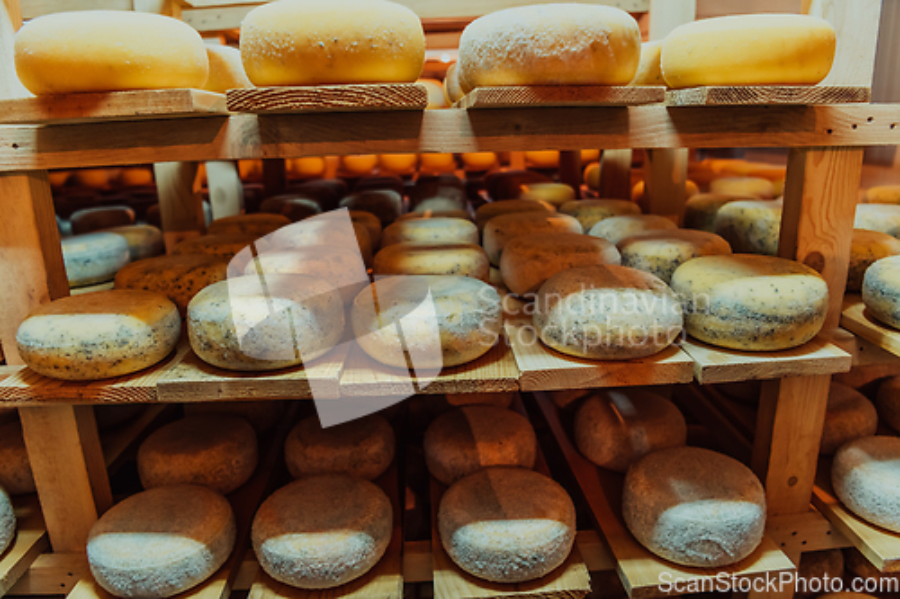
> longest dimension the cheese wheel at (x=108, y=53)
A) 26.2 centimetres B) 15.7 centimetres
A) 26.2 centimetres
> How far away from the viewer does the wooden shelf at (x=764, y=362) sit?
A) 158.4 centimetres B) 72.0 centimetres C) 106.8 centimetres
C) 106.8 centimetres
